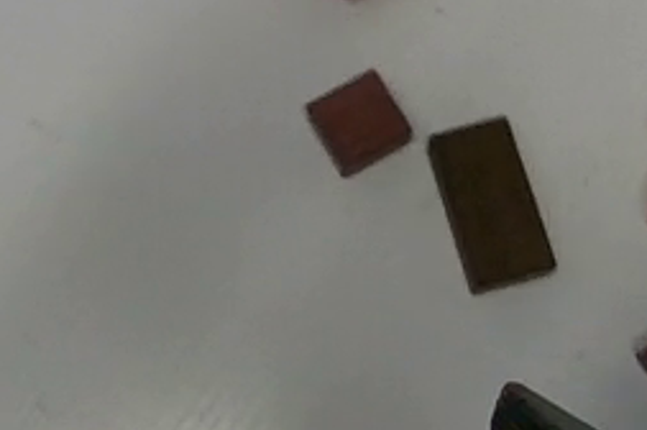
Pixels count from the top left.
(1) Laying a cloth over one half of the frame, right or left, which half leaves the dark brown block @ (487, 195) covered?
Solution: Right.
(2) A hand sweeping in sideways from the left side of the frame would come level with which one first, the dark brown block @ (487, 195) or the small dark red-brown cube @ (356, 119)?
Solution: The small dark red-brown cube.
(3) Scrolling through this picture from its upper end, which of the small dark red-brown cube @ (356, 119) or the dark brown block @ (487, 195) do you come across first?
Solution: The small dark red-brown cube.
